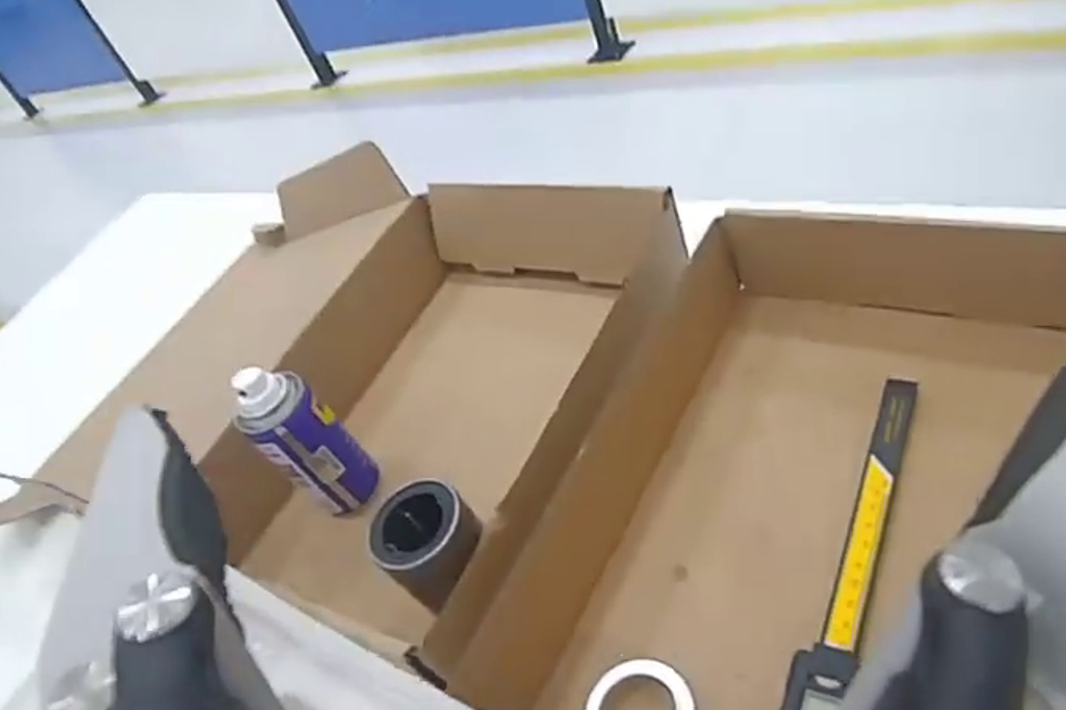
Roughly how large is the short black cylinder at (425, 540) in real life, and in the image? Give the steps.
Physical size ≈ 4.7 cm
Edges: (393, 577), (462, 500)
Size in the image = √((462 − 393)² + (577 − 500)²) = 103 px
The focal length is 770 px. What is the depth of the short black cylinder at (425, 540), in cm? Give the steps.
Depth = focal length × physical size / size in the image = 770 × 4.7 / 103 = 35.1 cm
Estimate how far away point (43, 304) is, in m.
0.847
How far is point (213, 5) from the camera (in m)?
3.406
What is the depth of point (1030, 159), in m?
1.613
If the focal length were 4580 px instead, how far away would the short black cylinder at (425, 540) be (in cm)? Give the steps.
Depth = focal length × physical size / size in the image = 4580 × 4.7 / 103 = 209.0 cm
